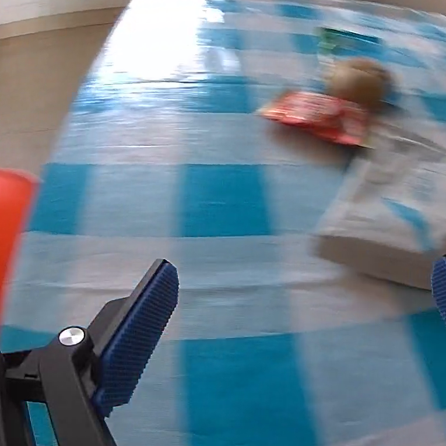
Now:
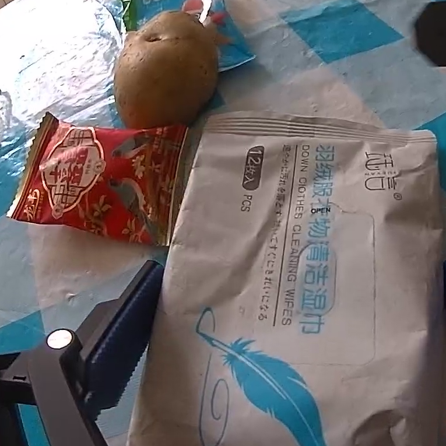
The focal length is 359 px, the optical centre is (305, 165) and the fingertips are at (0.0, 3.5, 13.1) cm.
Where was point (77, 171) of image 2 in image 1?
[317, 107]
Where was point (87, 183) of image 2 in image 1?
[324, 114]
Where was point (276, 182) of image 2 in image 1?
[409, 154]
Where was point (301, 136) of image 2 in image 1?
[423, 144]
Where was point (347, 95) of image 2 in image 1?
out of view
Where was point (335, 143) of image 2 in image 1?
[438, 152]
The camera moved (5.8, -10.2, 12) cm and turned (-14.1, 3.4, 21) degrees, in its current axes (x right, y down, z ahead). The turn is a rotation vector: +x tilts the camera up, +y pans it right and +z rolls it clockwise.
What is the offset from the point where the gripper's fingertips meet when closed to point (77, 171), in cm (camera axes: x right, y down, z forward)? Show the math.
In image 1: (317, 107)
Lens distortion: too large to triangulate
Estimated depth ≈ 12.1 cm
Right of the camera ≈ -9.0 cm
Down from the camera ≈ 0.2 cm
Offset = (right, down, depth) − fingertips = (-9.0, 0.2, 12.1) − (0.0, 3.5, 13.1) = (-9.0, -3.3, -1.0) cm
Would closing now pinch that exact spot? no
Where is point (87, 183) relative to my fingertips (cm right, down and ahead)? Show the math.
In image 1: (324, 114)
Lens distortion: too large to triangulate
Estimated depth ≈ 11.9 cm
Right of the camera ≈ -8.4 cm
Down from the camera ≈ 0.7 cm
Offset = (right, down, depth) − fingertips = (-8.4, 0.7, 11.9) − (0.0, 3.5, 13.1) = (-8.4, -2.8, -1.2) cm
Would closing now pinch that exact spot? no
